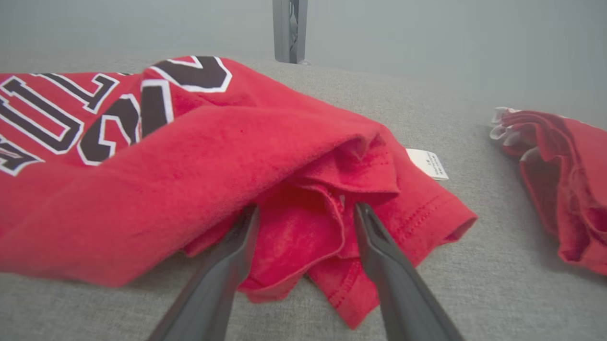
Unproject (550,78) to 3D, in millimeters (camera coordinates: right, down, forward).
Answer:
(590, -221, 555)

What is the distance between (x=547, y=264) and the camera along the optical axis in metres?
0.138

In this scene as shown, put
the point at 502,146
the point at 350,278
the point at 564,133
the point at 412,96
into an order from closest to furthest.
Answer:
the point at 350,278, the point at 564,133, the point at 502,146, the point at 412,96

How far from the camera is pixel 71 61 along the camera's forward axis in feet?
0.915

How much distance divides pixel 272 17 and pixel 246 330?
1.953 ft

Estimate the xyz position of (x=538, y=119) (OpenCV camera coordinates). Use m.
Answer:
(0.175, -0.038, 0.173)

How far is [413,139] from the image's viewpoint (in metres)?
0.217

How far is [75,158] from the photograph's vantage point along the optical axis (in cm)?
12.7

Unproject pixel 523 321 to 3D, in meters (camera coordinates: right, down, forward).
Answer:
(0.118, 0.081, 0.115)

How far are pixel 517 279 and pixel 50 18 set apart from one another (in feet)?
3.127

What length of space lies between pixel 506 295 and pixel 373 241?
10.7cm

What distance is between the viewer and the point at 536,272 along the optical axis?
0.441ft

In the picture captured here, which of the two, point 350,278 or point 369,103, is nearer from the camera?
point 350,278

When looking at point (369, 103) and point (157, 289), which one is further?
point (369, 103)

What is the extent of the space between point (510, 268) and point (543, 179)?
7.7cm

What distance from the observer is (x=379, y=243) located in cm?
8.3

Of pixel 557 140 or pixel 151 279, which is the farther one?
pixel 557 140

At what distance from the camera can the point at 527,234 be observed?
15.2 cm

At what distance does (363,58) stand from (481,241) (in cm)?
53.5

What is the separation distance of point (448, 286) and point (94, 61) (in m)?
0.414

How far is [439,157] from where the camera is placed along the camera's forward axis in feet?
0.657

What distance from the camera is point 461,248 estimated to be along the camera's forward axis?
0.141 m

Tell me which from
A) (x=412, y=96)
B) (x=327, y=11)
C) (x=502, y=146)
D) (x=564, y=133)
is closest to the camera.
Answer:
(x=564, y=133)
